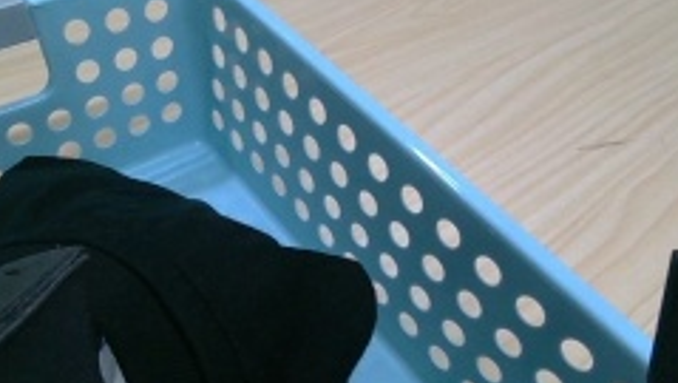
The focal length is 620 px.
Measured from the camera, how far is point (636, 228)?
279mm

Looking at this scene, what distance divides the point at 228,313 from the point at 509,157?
8.32 inches

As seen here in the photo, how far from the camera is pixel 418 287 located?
19.2 centimetres

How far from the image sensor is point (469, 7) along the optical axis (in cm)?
39.6

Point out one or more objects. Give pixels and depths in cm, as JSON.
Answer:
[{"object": "basket", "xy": [387, 208], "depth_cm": 19.1}]

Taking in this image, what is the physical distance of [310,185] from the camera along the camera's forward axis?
223 mm

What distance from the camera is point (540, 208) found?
28.1 cm

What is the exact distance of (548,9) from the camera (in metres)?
0.404

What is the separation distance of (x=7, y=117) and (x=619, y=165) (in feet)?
0.891

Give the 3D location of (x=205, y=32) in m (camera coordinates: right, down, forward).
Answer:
(-0.052, -0.062, 0.245)

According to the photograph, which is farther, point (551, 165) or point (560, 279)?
point (551, 165)

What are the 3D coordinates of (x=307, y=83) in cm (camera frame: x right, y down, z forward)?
(-1.0, -3.4, 20.2)

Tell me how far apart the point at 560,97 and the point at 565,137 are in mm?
33

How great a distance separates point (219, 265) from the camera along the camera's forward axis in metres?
0.132

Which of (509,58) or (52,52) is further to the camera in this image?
(509,58)

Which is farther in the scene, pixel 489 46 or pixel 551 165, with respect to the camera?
pixel 489 46

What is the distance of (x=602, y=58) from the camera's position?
0.371 m

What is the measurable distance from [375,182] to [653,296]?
141 millimetres
